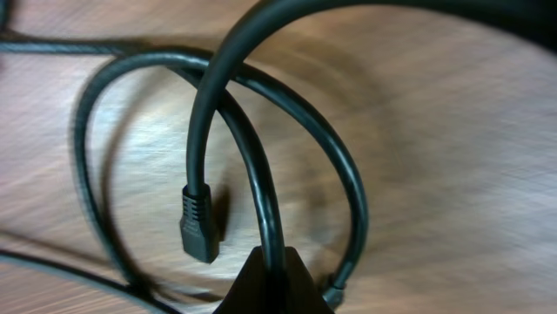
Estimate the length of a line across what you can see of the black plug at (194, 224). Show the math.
Actual span ≈ 1.3 cm
Edges: (180, 225), (215, 223)
Apparent span = √((215 − 180)² + (225 − 223)²) = 35 px
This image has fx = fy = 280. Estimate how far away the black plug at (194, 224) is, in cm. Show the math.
Depth = focal length × actual span ÷ apparent span = 280 × 1.3 ÷ 35 = 10.4 cm
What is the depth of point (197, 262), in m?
0.13
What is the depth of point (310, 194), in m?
0.11
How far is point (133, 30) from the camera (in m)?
0.10
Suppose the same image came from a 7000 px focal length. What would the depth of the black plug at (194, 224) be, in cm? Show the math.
Depth = focal length × actual span ÷ apparent span = 7000 × 1.3 ÷ 35 = 260.0 cm
